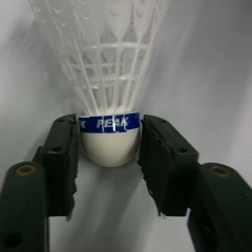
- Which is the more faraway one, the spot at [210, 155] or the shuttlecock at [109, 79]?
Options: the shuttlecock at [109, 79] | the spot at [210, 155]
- the spot at [210, 155]
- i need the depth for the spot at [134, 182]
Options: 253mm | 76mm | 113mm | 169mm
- 113mm
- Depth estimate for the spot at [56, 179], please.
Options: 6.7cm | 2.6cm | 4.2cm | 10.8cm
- 6.7cm
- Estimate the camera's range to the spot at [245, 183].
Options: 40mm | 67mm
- 67mm
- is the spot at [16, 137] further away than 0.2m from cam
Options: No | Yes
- No
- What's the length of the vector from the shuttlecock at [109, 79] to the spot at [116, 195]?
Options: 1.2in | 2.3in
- 2.3in
